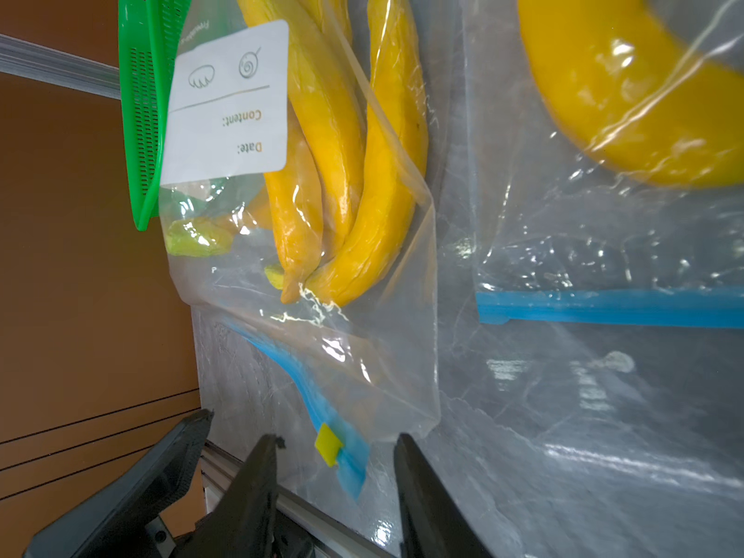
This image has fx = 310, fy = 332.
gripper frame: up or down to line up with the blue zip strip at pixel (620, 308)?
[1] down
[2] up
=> 2
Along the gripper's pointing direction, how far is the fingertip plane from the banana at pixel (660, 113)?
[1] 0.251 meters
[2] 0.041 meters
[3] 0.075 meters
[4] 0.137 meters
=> 2
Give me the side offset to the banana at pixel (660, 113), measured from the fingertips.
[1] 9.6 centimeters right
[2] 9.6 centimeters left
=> 1
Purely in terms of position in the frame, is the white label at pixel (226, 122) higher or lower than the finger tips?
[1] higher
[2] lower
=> 1
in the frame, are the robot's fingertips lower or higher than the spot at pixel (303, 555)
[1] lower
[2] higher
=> 2
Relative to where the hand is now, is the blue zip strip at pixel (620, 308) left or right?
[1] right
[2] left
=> 1
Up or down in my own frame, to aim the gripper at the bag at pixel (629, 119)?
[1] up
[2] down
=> 1
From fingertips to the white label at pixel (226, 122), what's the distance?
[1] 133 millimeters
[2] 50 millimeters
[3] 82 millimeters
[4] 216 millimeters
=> 1
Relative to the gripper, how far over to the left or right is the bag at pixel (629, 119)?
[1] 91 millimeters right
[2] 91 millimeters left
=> 1
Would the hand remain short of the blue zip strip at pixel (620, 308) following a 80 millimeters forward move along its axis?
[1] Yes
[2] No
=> 2
